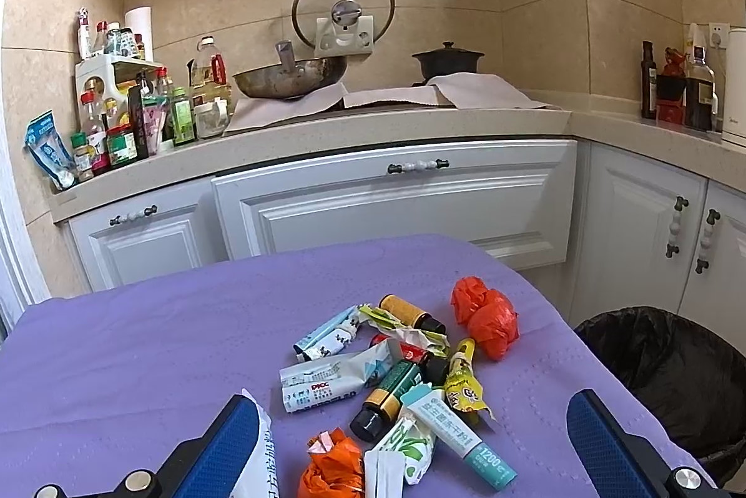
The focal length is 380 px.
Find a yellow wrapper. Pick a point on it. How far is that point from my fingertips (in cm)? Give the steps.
Where the fingertips would meet: pixel (410, 392), depth: about 13.1 cm
Yellow wrapper: pixel (463, 392), depth: about 25.3 cm
Forward = object depth - fingertip depth = 25.3 - 13.1 = 12.2 cm
Right of the fingertips: about 3.6 cm
Down from the fingertips: about 3.3 cm
Distance = sqrt(forward^2 + right^2 + down^2) = sqrt(12.2^2 + 3.6^2 + 3.3^2) = 13.1 cm
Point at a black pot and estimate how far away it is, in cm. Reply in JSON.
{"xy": [449, 60], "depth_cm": 89.5}
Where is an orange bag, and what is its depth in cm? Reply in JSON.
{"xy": [331, 485], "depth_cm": 19.1}
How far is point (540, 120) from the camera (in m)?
0.761
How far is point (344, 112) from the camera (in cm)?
70.4
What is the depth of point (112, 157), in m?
0.599
